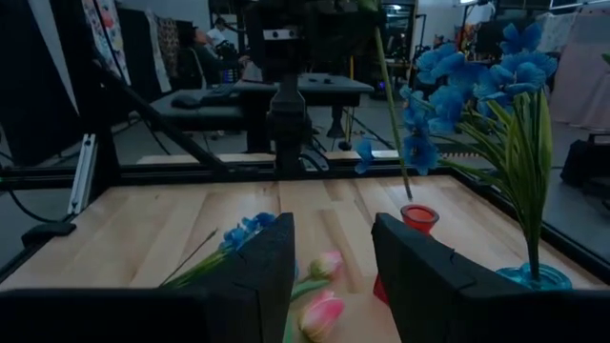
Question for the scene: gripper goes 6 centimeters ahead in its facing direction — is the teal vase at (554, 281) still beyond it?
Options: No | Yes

Yes

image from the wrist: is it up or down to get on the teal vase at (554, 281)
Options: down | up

down

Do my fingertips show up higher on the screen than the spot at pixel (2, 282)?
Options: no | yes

yes

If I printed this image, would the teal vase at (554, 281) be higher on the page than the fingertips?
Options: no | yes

no

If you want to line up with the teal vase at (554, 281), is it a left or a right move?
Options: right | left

right

